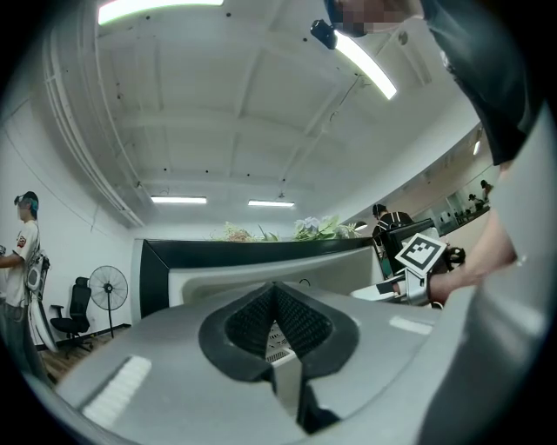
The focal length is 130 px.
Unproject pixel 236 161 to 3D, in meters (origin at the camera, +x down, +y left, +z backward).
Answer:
(-1.542, 1.078, -3.127)

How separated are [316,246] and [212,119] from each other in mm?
3083

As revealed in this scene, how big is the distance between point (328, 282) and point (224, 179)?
379.9cm

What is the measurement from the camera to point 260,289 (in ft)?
0.32

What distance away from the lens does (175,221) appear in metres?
3.46

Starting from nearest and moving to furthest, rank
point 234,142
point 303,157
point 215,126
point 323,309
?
1. point 323,309
2. point 215,126
3. point 234,142
4. point 303,157

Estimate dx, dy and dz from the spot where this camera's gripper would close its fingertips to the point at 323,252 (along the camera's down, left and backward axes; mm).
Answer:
(-9, -55, -65)

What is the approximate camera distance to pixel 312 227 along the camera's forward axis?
1.173 ft

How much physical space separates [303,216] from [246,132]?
148.61 inches

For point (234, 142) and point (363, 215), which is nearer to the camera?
point (234, 142)

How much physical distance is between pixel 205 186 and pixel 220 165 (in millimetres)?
844

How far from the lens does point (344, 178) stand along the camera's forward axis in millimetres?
3803

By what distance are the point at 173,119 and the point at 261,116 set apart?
69.50 inches

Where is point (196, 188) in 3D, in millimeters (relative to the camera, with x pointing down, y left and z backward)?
(-962, 2398, -3428)

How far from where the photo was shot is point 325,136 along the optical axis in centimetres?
283.0

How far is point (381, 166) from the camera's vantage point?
278.3 cm

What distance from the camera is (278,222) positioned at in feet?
16.86

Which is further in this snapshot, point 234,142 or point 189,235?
point 189,235

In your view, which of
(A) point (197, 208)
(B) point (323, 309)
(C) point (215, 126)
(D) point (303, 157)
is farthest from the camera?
(A) point (197, 208)

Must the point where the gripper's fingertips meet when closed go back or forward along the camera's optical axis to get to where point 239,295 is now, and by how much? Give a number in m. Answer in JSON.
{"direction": "back", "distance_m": 0.026}

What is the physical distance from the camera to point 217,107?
1860 mm

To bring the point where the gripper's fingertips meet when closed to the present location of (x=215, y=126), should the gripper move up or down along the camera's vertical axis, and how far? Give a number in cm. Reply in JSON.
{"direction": "up", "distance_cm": 199.1}

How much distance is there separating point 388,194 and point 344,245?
3698 mm

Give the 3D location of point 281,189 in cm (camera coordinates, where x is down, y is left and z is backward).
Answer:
(-107.9, -11.2, -435.0)

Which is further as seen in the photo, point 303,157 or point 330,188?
point 330,188

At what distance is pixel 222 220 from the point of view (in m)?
4.21

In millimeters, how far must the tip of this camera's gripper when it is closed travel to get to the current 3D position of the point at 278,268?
23
